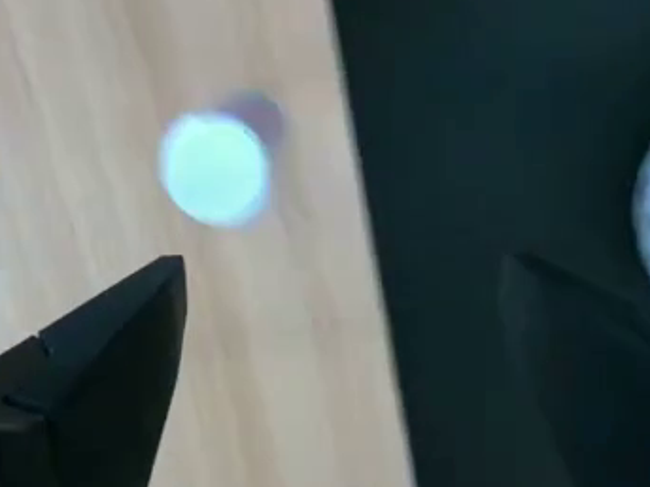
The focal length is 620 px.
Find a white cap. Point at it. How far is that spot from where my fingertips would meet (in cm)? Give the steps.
Where the fingertips would meet: at (361, 294), depth ≈ 10.9 cm
White cap: at (214, 150), depth ≈ 15.4 cm
Ahead = object depth − fingertip depth = 15.4 − 10.9 = 4.5 cm
Right of the fingertips ≈ -3.2 cm
Down from the fingertips ≈ -2.8 cm
Straight-line distance = √(ahead² + right² + down²) = √(4.5² + (-3.2)² + (-2.8)²) = 6.2 cm
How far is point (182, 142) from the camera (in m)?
0.155
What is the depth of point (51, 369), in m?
0.068
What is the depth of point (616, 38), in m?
0.244
